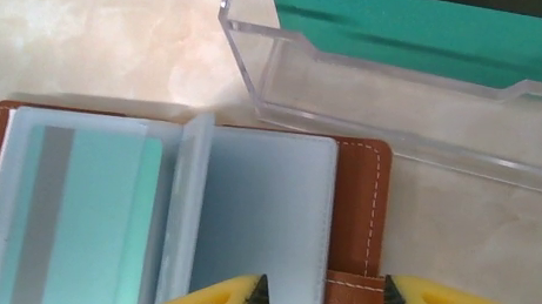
- Which direction, right or left, would you tug the card holder at pixel (161,164) to get it farther from the middle of the image?
= left
- If I add a logo on one half, which half makes it overlap the part of the card holder at pixel (161,164), left or right?
= left
